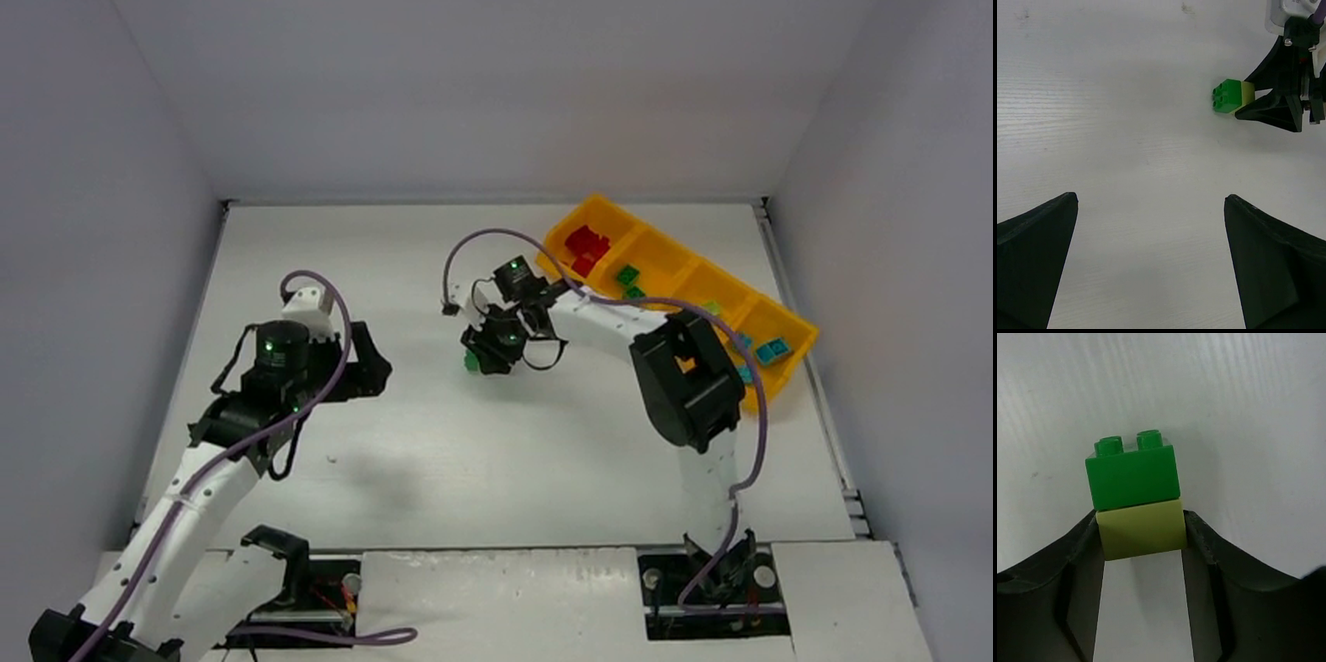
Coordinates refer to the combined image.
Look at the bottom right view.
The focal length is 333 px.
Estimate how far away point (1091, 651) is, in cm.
10.9
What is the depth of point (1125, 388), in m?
0.15
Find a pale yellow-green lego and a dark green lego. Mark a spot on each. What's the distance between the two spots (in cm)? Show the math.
Pale yellow-green lego: pixel (1140, 529), depth ≈ 12.0 cm
Dark green lego: pixel (1132, 472), depth ≈ 11.6 cm
Difference in the image plane ≈ 2.1 cm
Depth difference = 12.0 − 11.6 = 0.4 cm
Total distance = √(difference in the image plane² + depth difference²) = √(2.1² + 0.4²) = 2.1 cm
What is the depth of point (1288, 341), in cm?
14.0
